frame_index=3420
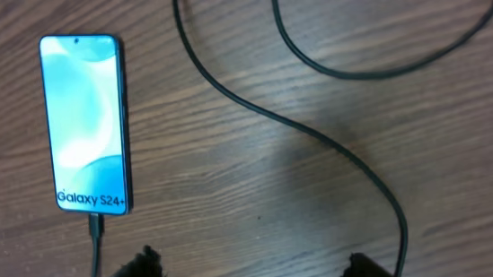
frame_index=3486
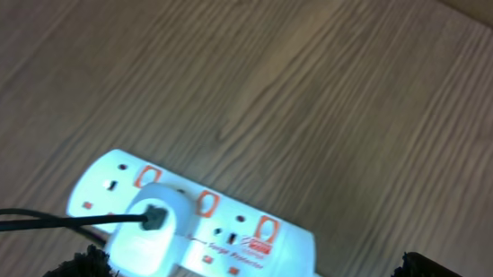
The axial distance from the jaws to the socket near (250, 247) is 4.3 in.
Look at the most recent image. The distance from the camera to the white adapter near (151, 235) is 7.9 in.
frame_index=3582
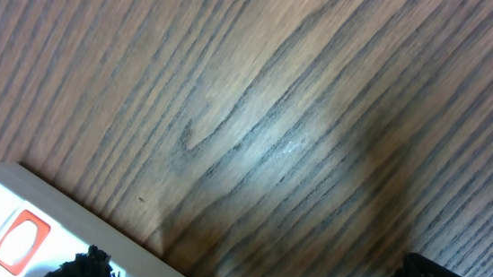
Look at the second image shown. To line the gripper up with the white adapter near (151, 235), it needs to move 3.0 in left.
